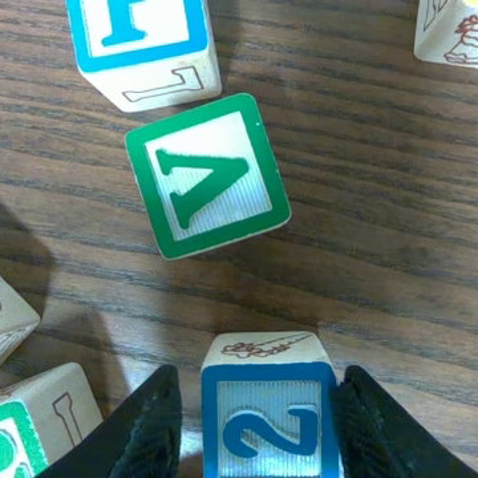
(1) Any idea how far the cube at (201, 153) is from the cream fish block at (474, 33) in cm?
Solution: About 7.2 centimeters.
(2) need width of the cube at (201, 153)
Answer in cm.
Solution: About 2.9 centimeters.
(3) Give me the depth of the cube at (201, 153). Answer in cm.
Solution: About 9.3 centimeters.
